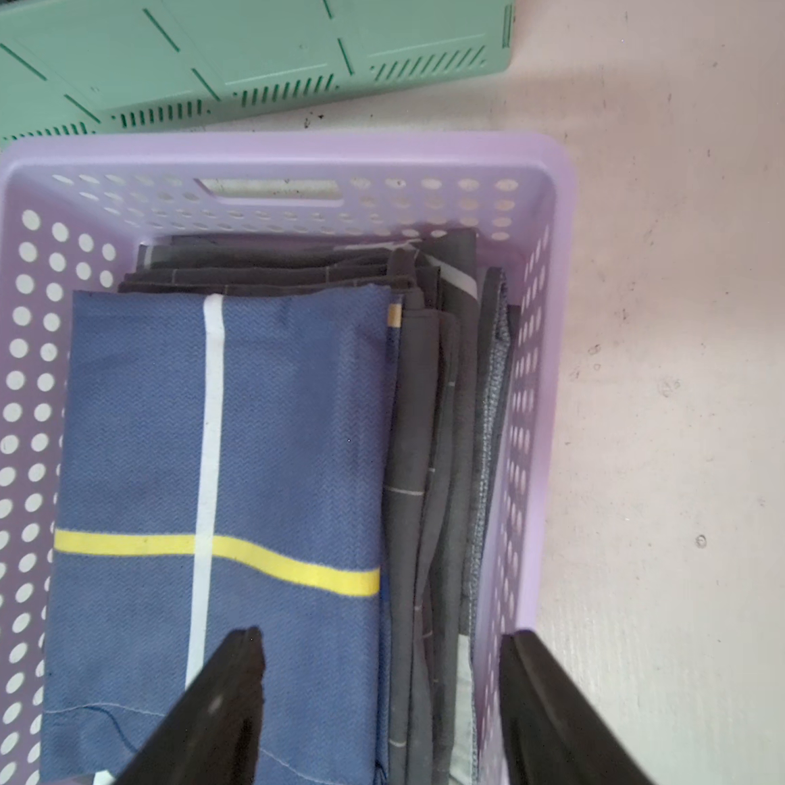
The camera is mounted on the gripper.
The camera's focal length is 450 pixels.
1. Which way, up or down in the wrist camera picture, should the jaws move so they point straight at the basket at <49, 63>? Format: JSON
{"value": "up"}
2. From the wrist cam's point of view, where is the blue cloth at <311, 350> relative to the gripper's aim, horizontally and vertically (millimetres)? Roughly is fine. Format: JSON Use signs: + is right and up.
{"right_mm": -34, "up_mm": 25}
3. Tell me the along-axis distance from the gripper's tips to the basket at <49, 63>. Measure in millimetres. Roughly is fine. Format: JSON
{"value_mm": 221}
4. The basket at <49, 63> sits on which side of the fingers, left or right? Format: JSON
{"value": "left"}
